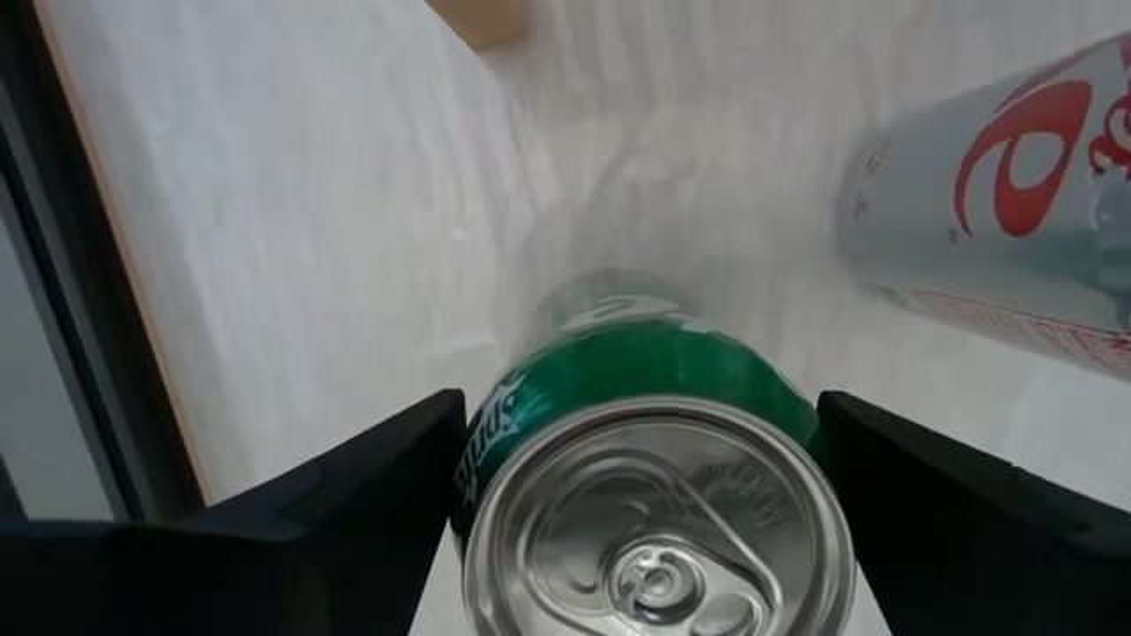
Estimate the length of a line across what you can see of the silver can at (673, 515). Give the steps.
Real size ≈ 5.2 cm
Edges: (478, 515), (842, 515)
Size in pixels = 842 − 478 = 364 px
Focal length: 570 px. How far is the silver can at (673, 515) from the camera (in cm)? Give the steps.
Distance = focal length × real size ÷ size in pixels = 570 × 5.2 ÷ 364 = 8.1 cm
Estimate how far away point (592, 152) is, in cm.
18.7
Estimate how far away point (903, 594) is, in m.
0.079
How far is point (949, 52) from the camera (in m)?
0.170
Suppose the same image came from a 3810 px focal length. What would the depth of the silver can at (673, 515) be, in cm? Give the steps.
Distance = focal length × real size ÷ size in pixels = 3810 × 5.2 ÷ 364 = 54.4 cm
